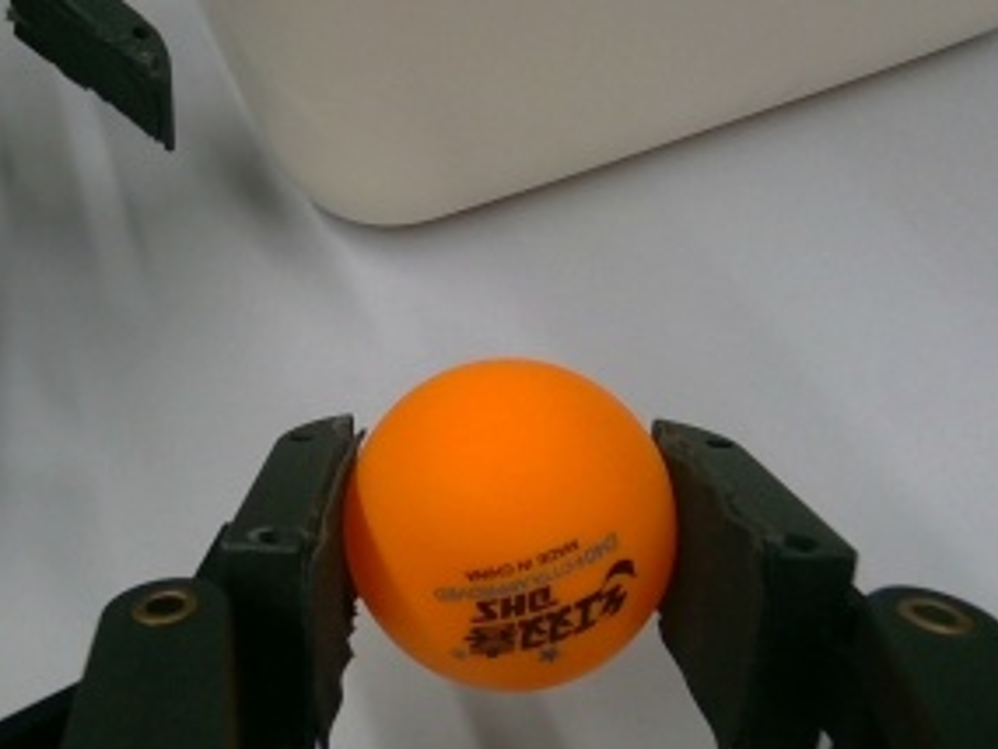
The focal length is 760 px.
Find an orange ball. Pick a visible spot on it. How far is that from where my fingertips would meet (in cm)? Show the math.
Where the fingertips would meet: at (486, 464), depth ≈ 11.2 cm
Orange ball: at (506, 498), depth ≈ 6.6 cm
Forward = object depth − fingertip depth = 6.6 − 11.2 = -4.6 cm
Right of the fingertips ≈ -0.2 cm
Down from the fingertips ≈ 0.0 cm
Total distance = √(forward² + right² + down²) = √((-4.6)² + (-0.2)² + 0.0²) = 4.6 cm
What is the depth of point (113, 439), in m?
0.176
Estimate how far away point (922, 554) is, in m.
0.151
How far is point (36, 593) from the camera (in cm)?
15.7
